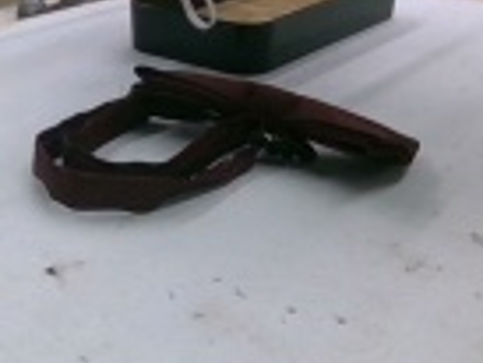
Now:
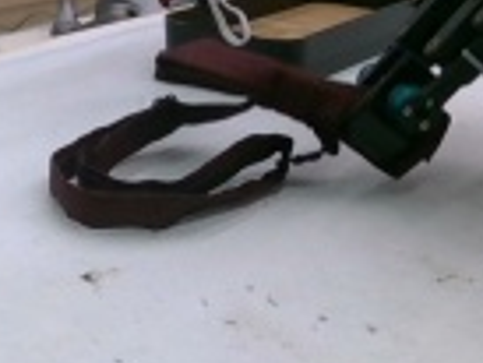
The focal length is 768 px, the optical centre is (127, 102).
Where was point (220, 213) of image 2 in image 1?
[192, 198]
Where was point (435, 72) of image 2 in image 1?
moved
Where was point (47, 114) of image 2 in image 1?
[16, 99]
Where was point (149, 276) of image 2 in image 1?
[115, 269]
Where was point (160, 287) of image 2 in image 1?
[126, 280]
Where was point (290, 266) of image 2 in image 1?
[259, 256]
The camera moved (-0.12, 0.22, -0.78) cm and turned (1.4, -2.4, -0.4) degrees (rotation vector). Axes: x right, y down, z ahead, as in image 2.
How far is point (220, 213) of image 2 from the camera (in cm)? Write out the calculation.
Match in image 1: (192, 198)
Lens distortion: small
With the camera's turn undone = (192, 198) rotated by (-1.4, 2.4, 0.4) degrees = (224, 218)
Parallax in y = 218 - 213 = 5 px, too small to triangulate
Depth by eye ~ 29.4 cm
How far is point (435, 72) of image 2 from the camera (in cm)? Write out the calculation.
Match in image 1: it moved, so can't triangulate
Depth by eye ~ 29.6 cm
